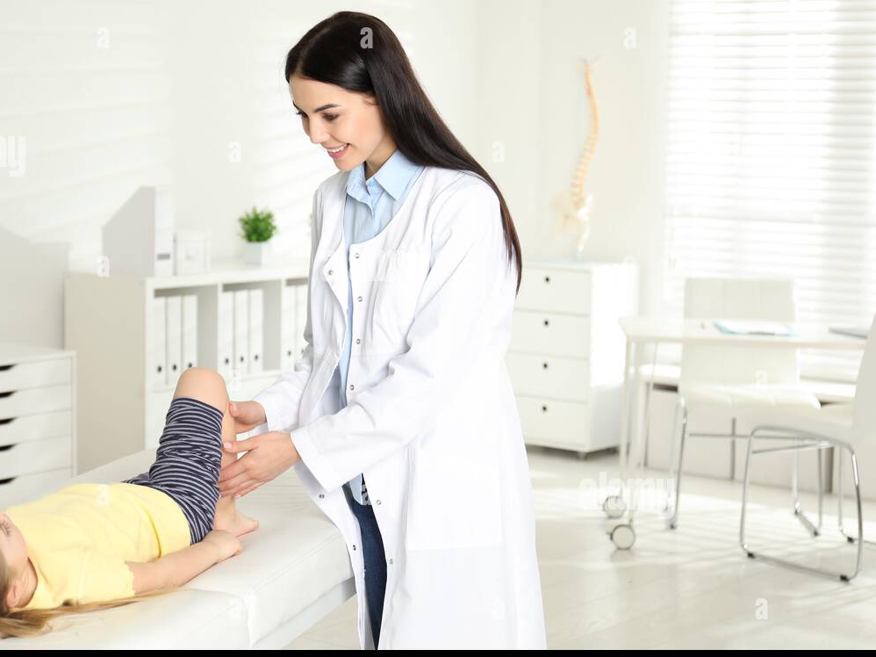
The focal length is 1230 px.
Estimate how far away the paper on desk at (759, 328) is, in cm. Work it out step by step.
Opposite edges: (714, 327), (794, 330)
True size: about 25.9 cm
Size in pixels = sqrt((794 - 714)^2 + (330 - 327)^2) = 80 px
Distance from the camera = focal length * true size / size in pixels = 1230 * 25.9 / 80 = 398.2 cm
